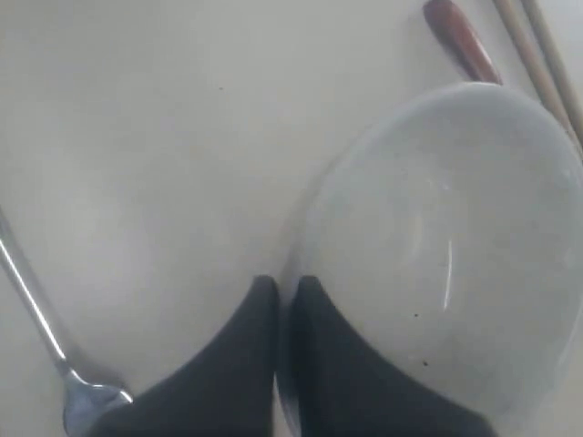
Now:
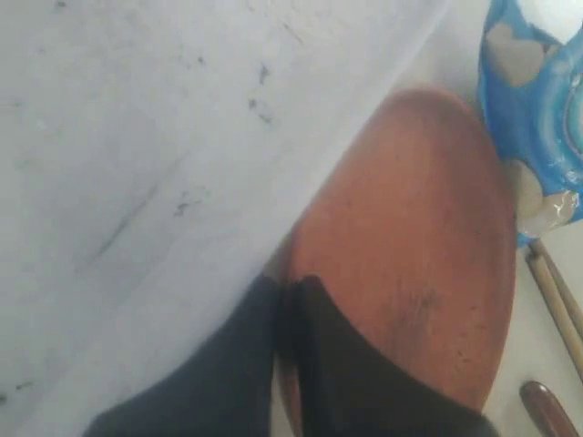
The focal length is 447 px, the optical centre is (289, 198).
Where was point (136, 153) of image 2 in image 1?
out of view
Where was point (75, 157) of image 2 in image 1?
out of view
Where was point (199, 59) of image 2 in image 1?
out of view
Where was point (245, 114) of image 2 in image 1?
out of view
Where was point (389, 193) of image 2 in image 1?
out of view
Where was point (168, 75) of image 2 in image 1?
out of view
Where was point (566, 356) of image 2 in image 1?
out of view
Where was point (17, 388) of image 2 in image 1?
out of view
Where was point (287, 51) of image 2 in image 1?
out of view
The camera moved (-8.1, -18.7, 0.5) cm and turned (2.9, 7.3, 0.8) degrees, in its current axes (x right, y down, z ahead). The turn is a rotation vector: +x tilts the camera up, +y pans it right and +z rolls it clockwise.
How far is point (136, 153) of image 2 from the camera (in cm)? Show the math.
Match in image 1: out of view, so can't triangulate
Depth ≈ 17.3 cm
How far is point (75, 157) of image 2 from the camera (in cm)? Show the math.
Match in image 1: out of view, so can't triangulate
Depth ≈ 16.4 cm
